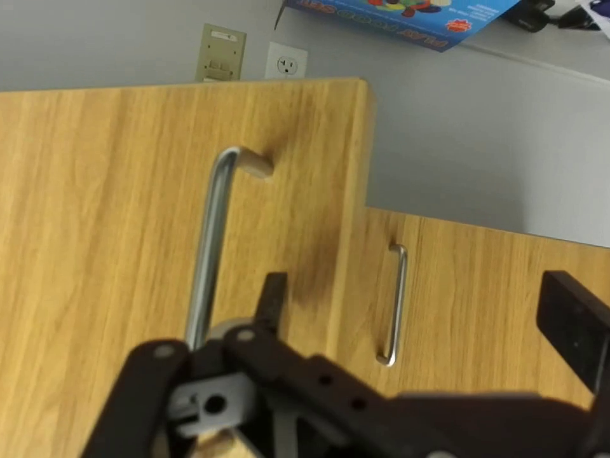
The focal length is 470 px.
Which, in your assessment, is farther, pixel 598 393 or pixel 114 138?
pixel 114 138

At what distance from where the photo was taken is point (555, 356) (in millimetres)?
468

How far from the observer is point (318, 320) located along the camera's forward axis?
16.6 centimetres

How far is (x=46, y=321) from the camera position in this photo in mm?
210

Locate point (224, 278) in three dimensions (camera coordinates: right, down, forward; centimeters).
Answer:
(-3.1, 1.9, 18.4)

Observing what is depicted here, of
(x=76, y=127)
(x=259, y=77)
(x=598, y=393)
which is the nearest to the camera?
(x=598, y=393)

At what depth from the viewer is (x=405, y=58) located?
2.850 feet

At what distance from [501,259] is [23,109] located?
1.368ft

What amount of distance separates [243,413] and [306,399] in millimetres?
37

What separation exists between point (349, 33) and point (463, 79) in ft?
0.780

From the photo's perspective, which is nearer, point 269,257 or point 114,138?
point 269,257

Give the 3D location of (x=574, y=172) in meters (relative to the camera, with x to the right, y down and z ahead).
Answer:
(0.539, -0.113, 0.916)

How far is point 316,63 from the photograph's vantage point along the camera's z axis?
2.713 feet

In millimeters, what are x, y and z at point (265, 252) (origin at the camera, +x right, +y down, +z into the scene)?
(-15, 9, 179)

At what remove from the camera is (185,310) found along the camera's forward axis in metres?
0.189

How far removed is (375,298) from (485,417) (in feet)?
1.134

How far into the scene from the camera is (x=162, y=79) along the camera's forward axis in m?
0.779

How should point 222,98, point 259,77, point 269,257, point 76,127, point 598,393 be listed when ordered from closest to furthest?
point 598,393, point 269,257, point 222,98, point 76,127, point 259,77

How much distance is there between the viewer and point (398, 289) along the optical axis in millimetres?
414

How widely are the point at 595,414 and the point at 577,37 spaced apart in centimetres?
108.9

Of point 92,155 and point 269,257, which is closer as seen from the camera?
point 269,257

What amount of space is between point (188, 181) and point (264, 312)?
0.294ft

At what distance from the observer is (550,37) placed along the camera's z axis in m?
0.931
